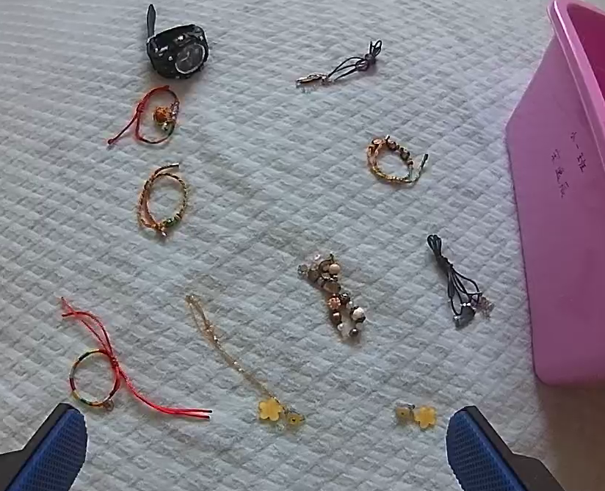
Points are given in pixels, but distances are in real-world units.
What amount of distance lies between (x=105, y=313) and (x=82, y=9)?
436 millimetres

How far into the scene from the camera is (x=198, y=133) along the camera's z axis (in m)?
0.44

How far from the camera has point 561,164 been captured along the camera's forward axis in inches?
13.71

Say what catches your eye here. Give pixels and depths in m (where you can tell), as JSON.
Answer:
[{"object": "red-corded beaded bracelet", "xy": [106, 372]}, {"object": "pendant", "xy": [456, 285], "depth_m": 0.410}, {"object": "black wristwatch", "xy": [178, 51], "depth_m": 0.440}]

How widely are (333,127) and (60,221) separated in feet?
0.96

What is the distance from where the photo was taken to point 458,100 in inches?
19.35

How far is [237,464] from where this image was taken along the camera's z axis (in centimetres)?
33.5

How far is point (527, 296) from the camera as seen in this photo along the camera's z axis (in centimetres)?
41.3

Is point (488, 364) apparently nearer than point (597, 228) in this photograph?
No

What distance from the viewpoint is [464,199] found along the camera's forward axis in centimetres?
44.7

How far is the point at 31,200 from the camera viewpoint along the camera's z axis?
1.329 feet

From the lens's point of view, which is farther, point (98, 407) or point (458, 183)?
point (458, 183)

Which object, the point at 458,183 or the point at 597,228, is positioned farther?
the point at 458,183

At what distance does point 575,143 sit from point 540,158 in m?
0.07

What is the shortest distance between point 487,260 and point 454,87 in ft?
0.71

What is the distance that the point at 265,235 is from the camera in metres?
0.41

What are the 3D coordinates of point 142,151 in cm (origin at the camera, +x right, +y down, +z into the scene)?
(-16.3, -9.9, 43.7)

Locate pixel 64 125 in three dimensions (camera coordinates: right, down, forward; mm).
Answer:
(-262, -139, 441)
